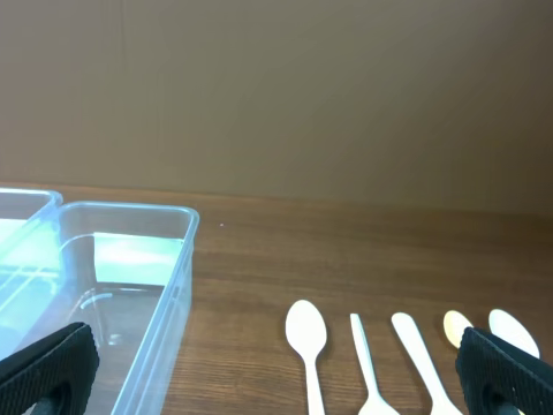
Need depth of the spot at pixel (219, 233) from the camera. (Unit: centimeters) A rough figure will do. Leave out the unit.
51
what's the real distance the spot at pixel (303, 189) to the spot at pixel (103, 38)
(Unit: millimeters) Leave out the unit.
371
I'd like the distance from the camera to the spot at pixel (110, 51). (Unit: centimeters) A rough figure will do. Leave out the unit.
53
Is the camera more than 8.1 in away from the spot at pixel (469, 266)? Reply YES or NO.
YES
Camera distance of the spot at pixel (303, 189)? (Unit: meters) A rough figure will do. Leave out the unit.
0.63
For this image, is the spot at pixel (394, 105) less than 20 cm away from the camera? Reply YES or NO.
NO
